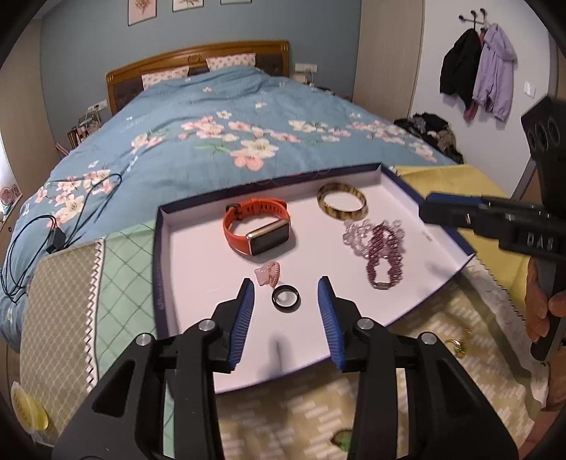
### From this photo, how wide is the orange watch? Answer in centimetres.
6.2 centimeters

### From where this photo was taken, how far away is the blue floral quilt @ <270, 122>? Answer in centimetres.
75.6 centimeters

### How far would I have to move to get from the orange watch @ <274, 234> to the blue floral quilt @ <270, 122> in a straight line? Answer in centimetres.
69.2 centimeters

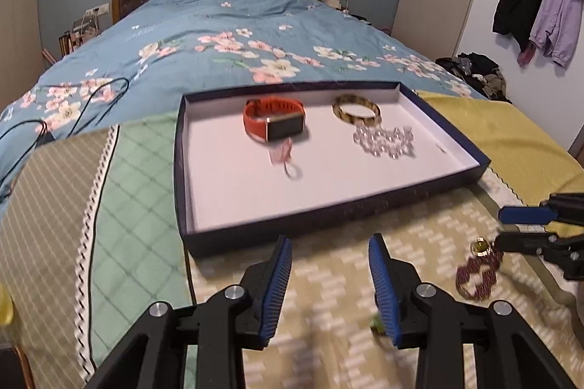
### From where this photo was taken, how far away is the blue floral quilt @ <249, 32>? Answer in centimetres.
79.1 centimeters

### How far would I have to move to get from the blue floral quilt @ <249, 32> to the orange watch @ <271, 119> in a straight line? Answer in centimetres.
74.2 centimeters

